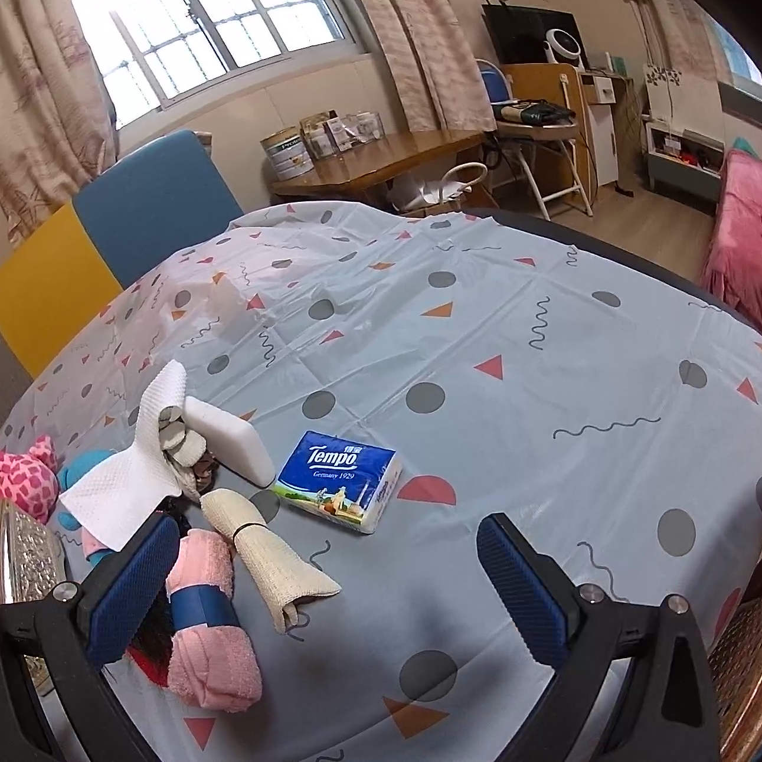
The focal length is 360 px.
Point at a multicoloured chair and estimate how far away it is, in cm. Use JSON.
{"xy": [98, 248], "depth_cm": 73.5}
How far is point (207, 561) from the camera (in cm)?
21.4
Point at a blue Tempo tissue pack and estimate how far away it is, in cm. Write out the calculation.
Pixel: (341, 478)
Edge pixels: (321, 517), (352, 441)
Size in the image = sqrt((352 - 321)^2 + (517 - 441)^2) = 82 px
Real size ≈ 5.4 cm
Depth = focal length * real size / size in the image = 360 * 5.4 / 82 = 23.7 cm
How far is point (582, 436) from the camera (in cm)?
19.9
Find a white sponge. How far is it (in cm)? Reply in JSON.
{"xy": [229, 438], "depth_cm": 25.2}
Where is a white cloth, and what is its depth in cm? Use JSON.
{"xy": [128, 484], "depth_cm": 28.3}
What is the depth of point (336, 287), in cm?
42.0
